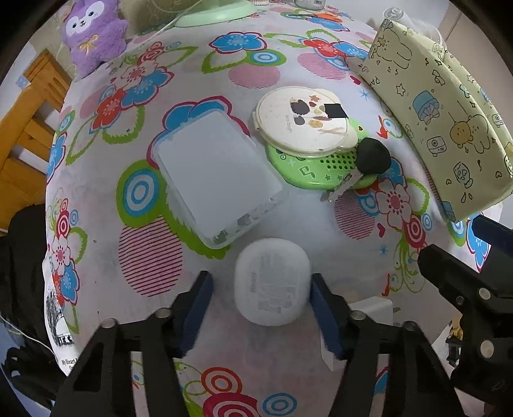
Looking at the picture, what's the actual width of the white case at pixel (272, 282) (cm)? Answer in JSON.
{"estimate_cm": 4.5}

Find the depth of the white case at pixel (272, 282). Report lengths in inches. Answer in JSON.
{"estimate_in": 4.2}

